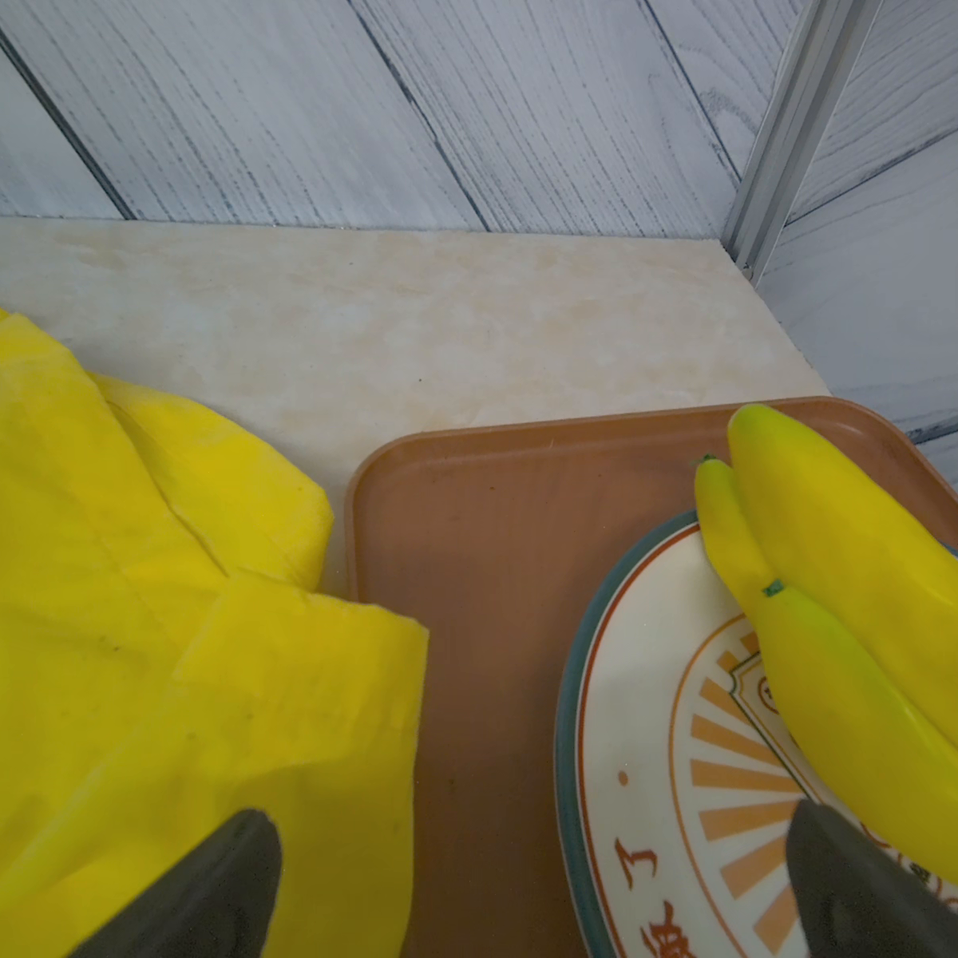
From the camera's viewpoint, is the gripper to the left of the brown tray at pixel (x=485, y=540)? Answer yes or no.
Answer: no
The patterned plate at pixel (x=651, y=705) stays where it is. Does the brown tray at pixel (x=485, y=540) need to be moved left or right to reach it?
Answer: right
would the gripper's fingertips end up beyond the patterned plate at pixel (x=651, y=705) after going 8.4 cm forward? Answer yes or no.
Answer: yes
